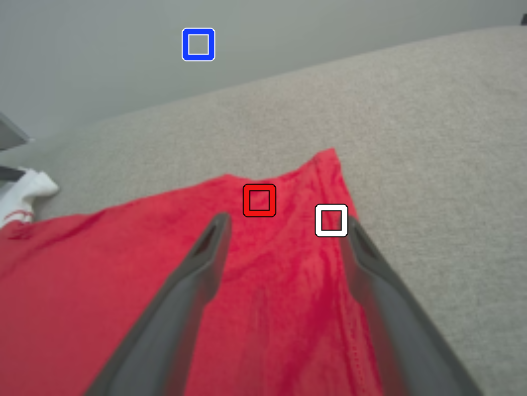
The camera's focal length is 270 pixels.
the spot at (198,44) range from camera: 20in
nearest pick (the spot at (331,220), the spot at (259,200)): the spot at (331,220)
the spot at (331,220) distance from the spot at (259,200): 2in
